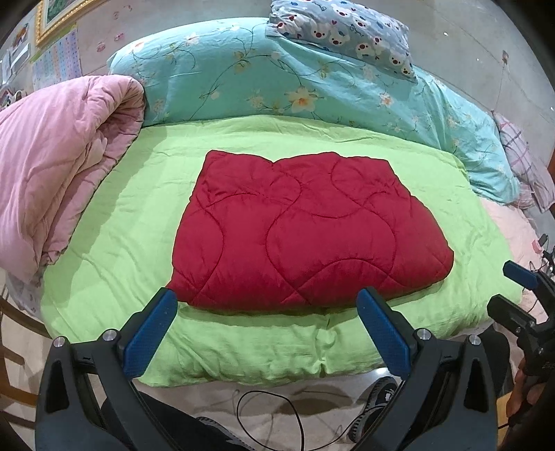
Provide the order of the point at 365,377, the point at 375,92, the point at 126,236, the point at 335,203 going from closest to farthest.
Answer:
the point at 335,203, the point at 126,236, the point at 365,377, the point at 375,92

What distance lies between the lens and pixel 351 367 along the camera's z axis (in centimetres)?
28.0

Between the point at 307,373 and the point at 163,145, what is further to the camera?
the point at 163,145

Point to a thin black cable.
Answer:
(301, 428)

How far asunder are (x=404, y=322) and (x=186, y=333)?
1.010ft

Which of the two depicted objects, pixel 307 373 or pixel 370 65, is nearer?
pixel 307 373

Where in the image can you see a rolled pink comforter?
(59,173)

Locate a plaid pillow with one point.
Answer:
(521, 159)

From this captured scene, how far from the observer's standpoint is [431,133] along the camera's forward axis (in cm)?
65.6

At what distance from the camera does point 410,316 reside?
0.286 meters

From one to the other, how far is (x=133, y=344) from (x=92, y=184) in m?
0.625

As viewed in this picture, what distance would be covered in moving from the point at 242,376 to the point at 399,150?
2.759 ft

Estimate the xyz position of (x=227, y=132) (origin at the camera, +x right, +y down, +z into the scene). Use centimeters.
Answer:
(-13.0, -31.1, 64.7)

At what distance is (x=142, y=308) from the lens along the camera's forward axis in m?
0.298

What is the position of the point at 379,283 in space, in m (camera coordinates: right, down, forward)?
(0.169, 0.085, 0.281)

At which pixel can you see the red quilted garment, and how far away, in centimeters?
(304, 231), 30.7 centimeters

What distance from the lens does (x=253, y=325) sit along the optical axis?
30.6 centimetres

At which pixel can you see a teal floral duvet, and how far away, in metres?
(277,77), 0.552 metres

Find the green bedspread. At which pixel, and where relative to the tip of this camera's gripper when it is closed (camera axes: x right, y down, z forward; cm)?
(131, 235), offset (-29.1, -1.7, 26.7)

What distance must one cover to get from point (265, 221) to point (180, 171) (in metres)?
0.348

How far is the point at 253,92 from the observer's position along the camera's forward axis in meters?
0.596

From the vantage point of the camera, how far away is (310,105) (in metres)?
0.631

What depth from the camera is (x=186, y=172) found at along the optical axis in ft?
1.755
